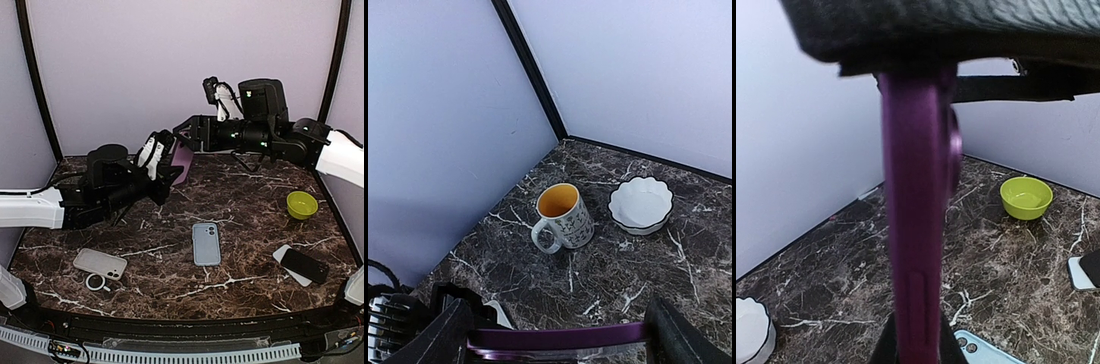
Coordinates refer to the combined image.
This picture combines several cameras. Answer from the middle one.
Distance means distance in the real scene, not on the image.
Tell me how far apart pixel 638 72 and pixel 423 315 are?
22.62 inches

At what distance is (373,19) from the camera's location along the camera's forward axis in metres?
0.42

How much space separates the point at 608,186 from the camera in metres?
0.63

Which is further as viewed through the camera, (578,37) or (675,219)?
(578,37)

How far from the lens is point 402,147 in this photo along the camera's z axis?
57.4 centimetres

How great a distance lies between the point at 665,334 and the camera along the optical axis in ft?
0.24

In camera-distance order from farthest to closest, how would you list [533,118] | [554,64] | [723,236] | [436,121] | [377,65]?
[533,118] > [554,64] > [436,121] > [377,65] > [723,236]

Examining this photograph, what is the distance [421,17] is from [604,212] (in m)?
0.66

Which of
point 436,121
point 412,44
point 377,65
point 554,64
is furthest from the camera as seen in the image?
point 554,64

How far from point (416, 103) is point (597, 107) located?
1.576 feet

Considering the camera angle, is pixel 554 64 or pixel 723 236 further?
pixel 554 64

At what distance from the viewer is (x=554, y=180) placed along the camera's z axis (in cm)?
72.9

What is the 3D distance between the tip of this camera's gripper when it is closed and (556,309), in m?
0.41

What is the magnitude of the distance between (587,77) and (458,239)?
601 mm

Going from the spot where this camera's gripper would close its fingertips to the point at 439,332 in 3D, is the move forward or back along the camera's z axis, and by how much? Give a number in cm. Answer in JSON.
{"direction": "back", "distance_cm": 2.5}

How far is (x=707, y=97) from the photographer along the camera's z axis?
436 mm

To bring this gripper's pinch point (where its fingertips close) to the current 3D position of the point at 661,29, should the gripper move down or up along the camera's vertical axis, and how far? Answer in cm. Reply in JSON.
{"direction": "up", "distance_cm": 34.2}

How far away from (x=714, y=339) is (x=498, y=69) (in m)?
0.81

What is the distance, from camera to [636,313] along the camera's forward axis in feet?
1.30

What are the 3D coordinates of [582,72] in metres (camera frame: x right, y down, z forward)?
(0.085, -0.287, 0.638)

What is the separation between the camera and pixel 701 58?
388 mm

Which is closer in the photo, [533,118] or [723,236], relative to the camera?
[723,236]

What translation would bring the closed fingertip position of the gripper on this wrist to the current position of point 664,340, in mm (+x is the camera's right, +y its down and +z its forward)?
(36, 4, -19)

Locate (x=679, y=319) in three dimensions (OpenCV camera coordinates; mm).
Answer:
(43, 46, 71)

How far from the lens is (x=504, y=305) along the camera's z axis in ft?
1.66

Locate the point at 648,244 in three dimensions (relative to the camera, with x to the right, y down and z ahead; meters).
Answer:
(0.195, 0.124, 0.482)

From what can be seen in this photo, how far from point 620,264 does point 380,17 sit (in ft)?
2.51
